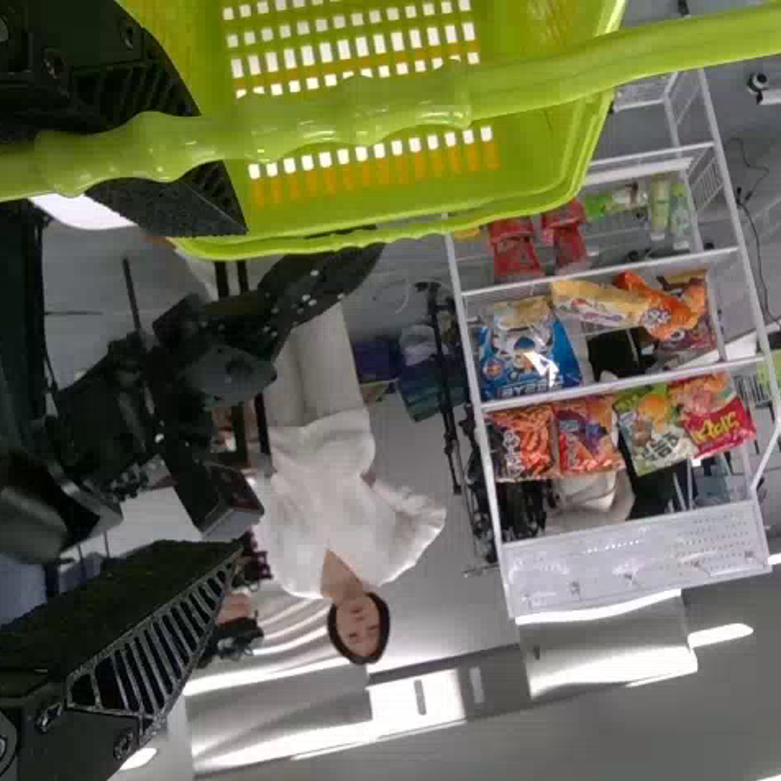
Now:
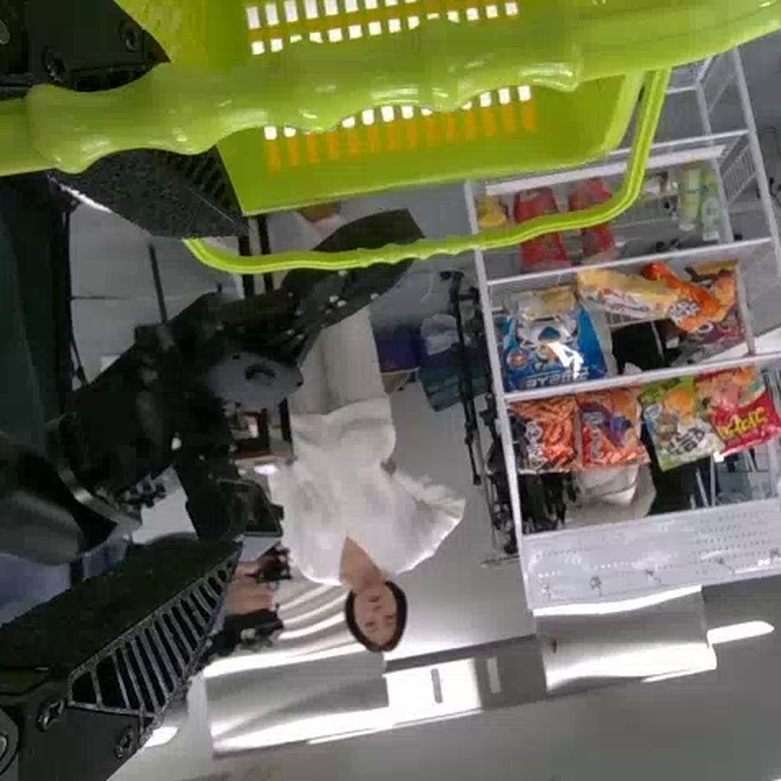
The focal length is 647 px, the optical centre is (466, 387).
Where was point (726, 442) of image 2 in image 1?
[699, 446]
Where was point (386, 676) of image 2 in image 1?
[369, 689]
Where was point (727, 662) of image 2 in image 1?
[709, 664]
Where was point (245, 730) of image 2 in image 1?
[227, 749]
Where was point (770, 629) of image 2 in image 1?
[749, 631]
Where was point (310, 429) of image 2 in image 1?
[288, 441]
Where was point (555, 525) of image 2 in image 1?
[535, 533]
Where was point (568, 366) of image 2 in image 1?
[544, 375]
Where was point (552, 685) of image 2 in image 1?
[535, 692]
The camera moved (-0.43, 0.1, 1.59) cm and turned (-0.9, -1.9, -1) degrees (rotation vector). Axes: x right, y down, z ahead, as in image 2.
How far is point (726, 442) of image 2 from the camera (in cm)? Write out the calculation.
Match in image 1: (699, 446)
Lens distortion: small
Corrected for the turn = (699, 446) rotated by (0.9, 1.9, 1) degrees = (722, 441)
Parallax in x = 722 - 726 = -4 px, too small to triangulate
Depth by eye ≈ 165.3 cm
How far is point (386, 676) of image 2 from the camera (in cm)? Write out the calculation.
Match in image 1: (369, 689)
Lens distortion: small
Corrected for the turn = (369, 689) rotated by (0.9, 1.9, 1) degrees = (386, 674)
Parallax in y = 674 - 676 = -2 px, too small to triangulate
Depth by eye ≈ 364.9 cm
